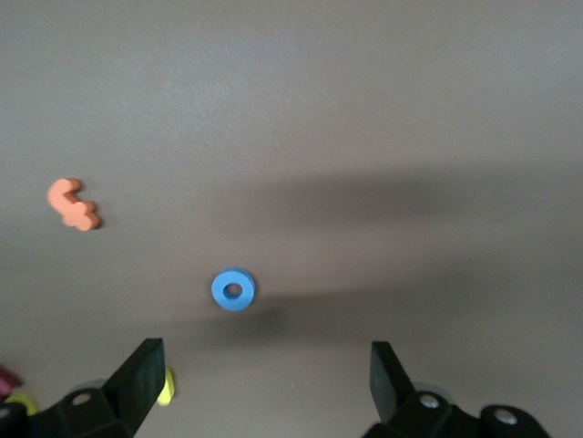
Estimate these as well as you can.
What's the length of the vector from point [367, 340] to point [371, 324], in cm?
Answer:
approx. 1.1 centimetres
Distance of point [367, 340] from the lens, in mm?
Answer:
approx. 223 millimetres
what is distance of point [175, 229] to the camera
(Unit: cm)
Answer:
approx. 21.0 centimetres
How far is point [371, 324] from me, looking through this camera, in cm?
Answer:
approx. 22.1 centimetres
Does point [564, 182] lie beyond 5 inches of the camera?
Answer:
yes
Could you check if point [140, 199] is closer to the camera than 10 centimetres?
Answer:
no
